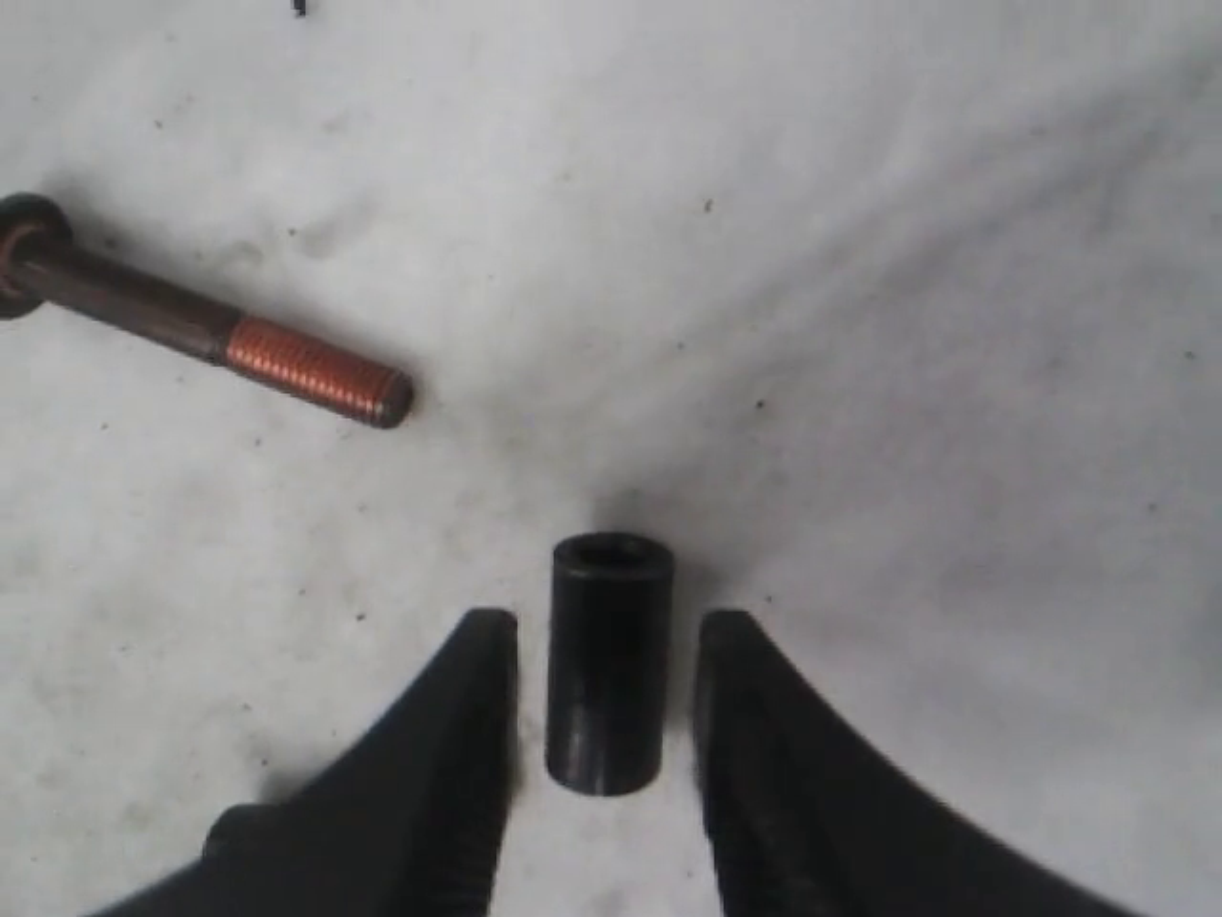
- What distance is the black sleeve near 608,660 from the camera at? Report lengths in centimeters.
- approximately 13.5 centimeters
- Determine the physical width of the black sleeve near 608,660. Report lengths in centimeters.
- approximately 1.8 centimeters
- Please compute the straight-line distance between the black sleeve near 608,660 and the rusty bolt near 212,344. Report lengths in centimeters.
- approximately 7.7 centimeters
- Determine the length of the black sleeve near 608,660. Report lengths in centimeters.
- approximately 3.8 centimeters
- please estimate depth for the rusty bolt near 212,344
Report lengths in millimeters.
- approximately 145 millimeters
